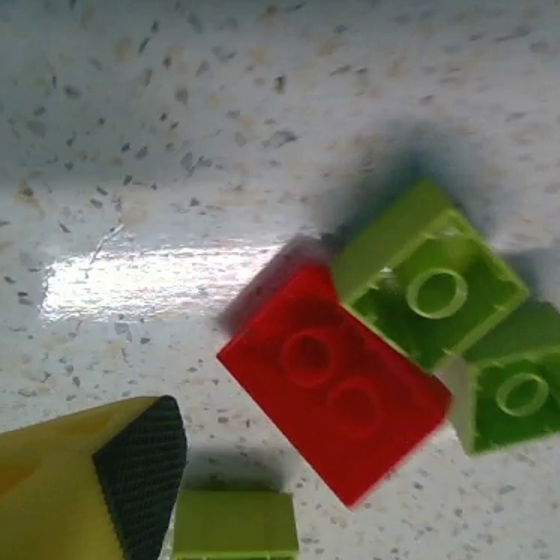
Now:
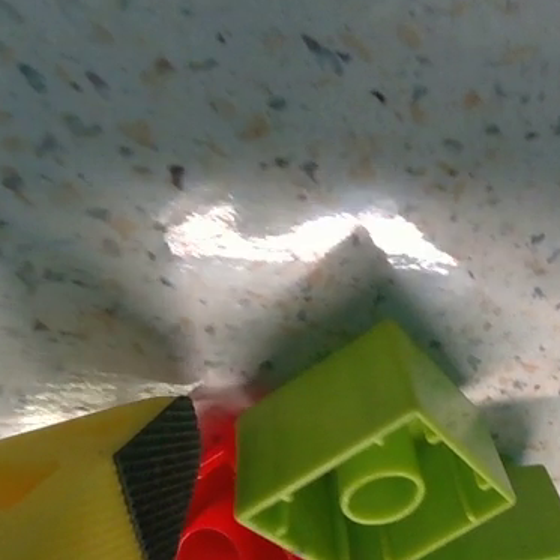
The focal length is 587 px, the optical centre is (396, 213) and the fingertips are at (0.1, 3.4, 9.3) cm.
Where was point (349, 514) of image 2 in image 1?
[416, 309]
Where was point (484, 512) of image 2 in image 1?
[506, 300]
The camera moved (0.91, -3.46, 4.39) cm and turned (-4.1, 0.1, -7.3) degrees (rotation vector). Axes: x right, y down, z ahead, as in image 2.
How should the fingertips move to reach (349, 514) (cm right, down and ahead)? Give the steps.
Match in image 1: (416, 309)
Lens distortion: small
With the camera's turn undone = (416, 309) rotated by (4.1, -0.1, 7.3) degrees = (405, 268)
Parallax in y = 268 - 514 = -246 px
Pixels from centre = 268 - 213 = 55 px
Depth = (focal length * move down - pixels from centre * move ahead) / parallax = (587 * (-3.46) - 55 * 4.39) / (-246) = (-2031.02 - 241.45) / (-246) = -2272.47 / (-246) = 9.2 cm
Right of the camera = (x - centre x) * depth / focal length = (349 - 396) * 9.2 / 587 = -0.7 cm
Down from the camera = (y - centre y) * depth / focal length = (514 - 213) * 9.2 / 587 = 4.7 cm
From the fingertips = (right, down, depth) - fingertips = (-0.7, 4.7, 9.2) - (0.1, 3.4, 9.3) = (-0.8, 1.3, -0.1) cm
Is that point where the fingertips would close? maybe
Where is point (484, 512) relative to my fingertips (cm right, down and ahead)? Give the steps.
Match in image 1: (506, 300)
Lens distortion: small
With the camera's turn undone = (506, 300) rotated by (4.1, -0.1, 7.3) degrees = (495, 271)
Parallax in y = 271 - 512 = -241 px
Pixels from centre = 271 - 213 = 58 px
Depth = (focal length * move down - pixels from centre * move ahead) / parallax = (587 * (-3.46) - 58 * 4.39) / (-241) = (-2031.02 - 254.62) / (-241) = -2285.64 / (-241) = 9.5 cm
Right of the camera = (x - centre x) * depth / focal length = (484 - 396) * 9.5 / 587 = 1.4 cm
Down from the camera = (y - centre y) * depth / focal length = (512 - 213) * 9.5 / 587 = 4.8 cm
From the fingertips = (right, down, depth) - fingertips = (1.4, 4.8, 9.5) - (0.1, 3.4, 9.3) = (1.3, 1.4, 0.2) cm
Is that point where the fingertips would close? maybe
